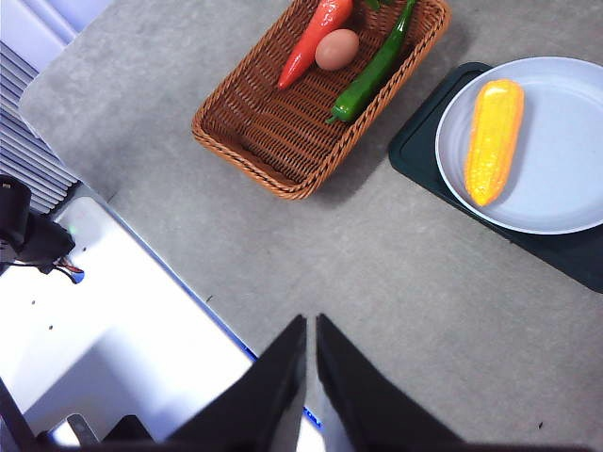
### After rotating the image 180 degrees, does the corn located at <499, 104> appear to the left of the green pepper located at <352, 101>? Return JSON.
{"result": "yes"}

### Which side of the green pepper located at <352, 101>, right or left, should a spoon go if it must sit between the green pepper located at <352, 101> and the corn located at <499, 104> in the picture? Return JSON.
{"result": "right"}

